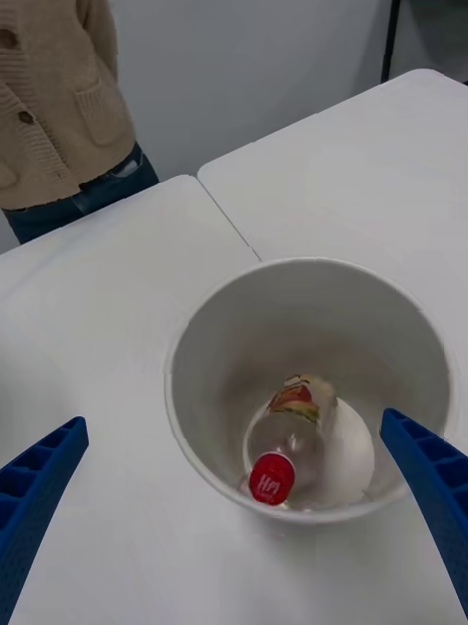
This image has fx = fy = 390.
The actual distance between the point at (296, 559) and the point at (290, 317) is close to twenty-six centimetres.
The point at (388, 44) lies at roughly one hundred sixty-seven centimetres from the camera.
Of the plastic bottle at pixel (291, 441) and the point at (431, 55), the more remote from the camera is the point at (431, 55).
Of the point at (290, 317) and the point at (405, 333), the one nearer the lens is the point at (405, 333).
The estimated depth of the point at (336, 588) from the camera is thirty-nine centimetres.
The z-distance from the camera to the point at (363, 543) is forty-one centimetres.
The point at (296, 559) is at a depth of forty-one centimetres.
